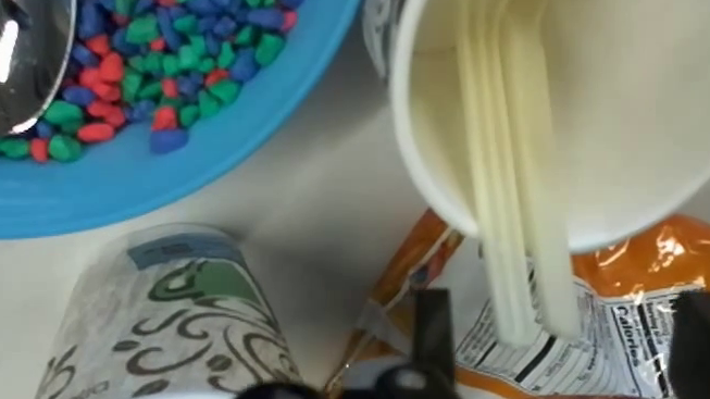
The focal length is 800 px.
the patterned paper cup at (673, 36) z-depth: 19 cm
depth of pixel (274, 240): 29 cm
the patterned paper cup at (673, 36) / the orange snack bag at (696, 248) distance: 11 cm
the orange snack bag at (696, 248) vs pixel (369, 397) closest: pixel (369, 397)
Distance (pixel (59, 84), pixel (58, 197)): 3 cm
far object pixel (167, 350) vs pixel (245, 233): pixel (245, 233)
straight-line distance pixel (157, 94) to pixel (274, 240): 9 cm
